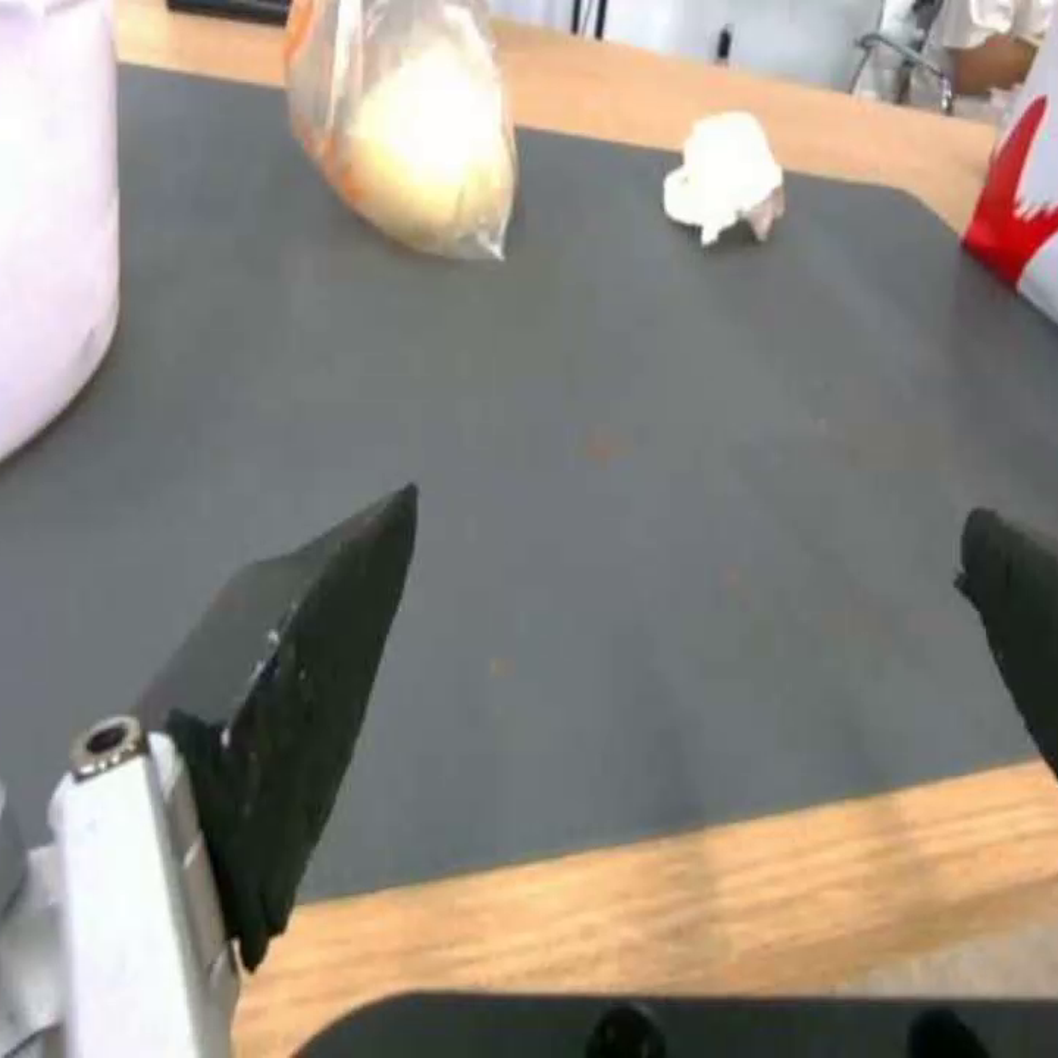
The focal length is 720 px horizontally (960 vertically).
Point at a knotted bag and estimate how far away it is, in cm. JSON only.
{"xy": [406, 127], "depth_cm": 28.8}
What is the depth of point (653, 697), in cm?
19.3
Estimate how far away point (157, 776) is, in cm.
7.2
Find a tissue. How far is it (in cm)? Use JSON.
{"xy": [723, 178], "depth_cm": 38.3}
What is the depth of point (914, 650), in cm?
22.5
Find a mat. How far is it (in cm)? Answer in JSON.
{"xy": [635, 485], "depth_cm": 25.1}
